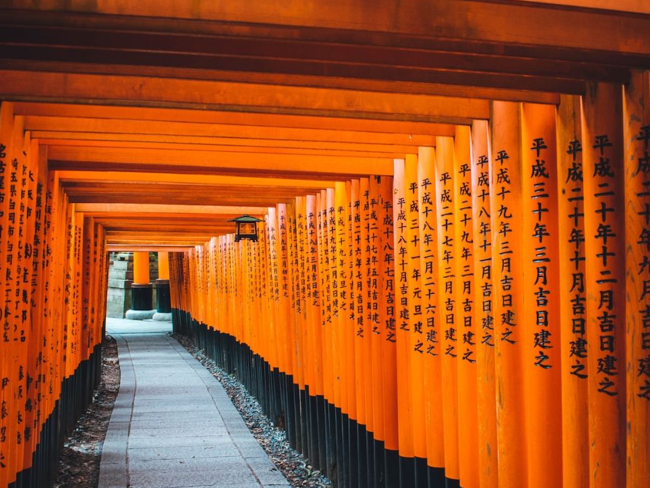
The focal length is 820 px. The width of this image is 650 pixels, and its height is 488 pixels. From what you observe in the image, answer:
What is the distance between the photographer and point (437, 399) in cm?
726

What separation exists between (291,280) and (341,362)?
3364 millimetres

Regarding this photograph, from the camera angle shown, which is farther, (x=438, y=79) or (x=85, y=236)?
(x=85, y=236)

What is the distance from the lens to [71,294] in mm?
14017

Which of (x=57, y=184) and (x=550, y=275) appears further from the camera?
(x=57, y=184)

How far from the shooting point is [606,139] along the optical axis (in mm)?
4780

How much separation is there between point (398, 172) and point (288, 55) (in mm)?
3988

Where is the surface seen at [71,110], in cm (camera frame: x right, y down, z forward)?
(-202, -107, 676)

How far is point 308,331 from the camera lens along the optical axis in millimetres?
12308

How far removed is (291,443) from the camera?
1369 cm

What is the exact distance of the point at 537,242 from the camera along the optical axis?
5.38 metres

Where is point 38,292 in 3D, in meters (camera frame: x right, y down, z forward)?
(-2.93, 0.49, 8.75)

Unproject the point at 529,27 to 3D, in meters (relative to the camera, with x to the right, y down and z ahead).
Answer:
(1.06, -1.13, 4.18)

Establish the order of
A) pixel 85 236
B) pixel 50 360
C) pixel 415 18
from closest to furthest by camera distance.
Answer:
pixel 415 18
pixel 50 360
pixel 85 236

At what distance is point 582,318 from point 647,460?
1.00 meters

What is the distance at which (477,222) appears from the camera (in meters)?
6.19

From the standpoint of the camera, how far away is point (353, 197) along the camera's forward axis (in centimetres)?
994

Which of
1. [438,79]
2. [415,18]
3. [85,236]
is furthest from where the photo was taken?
[85,236]

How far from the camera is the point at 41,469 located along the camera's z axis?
9.19 m

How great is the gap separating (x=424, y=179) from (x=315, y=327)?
4.84 m

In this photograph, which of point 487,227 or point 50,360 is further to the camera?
point 50,360

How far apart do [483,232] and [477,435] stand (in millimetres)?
1593

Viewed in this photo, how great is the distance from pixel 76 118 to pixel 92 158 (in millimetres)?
1685
